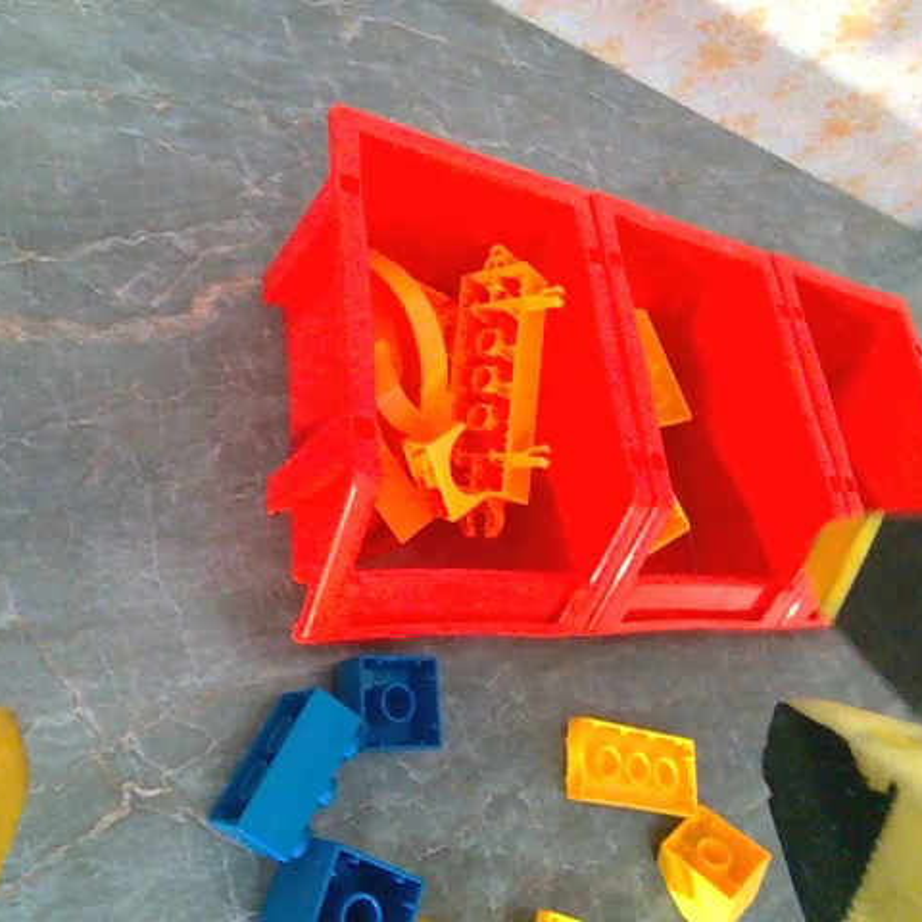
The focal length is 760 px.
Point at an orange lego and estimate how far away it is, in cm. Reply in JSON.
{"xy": [617, 767], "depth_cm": 31.0}
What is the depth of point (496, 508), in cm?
29.2
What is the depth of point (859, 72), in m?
0.563
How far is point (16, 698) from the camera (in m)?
0.228
